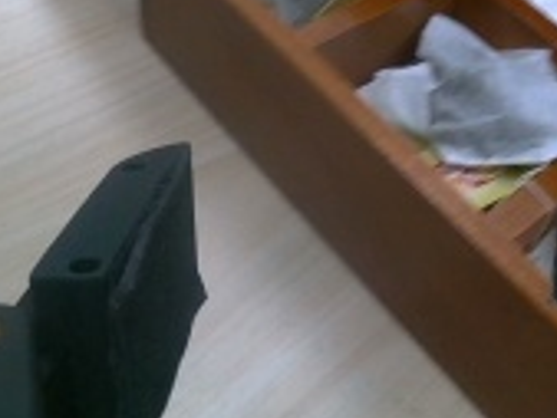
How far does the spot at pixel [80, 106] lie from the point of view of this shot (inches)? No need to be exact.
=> Somewhere near 8 in.
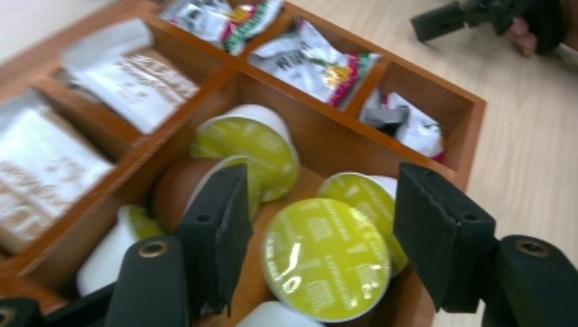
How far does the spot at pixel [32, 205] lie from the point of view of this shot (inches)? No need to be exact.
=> Somewhere near 5 in.
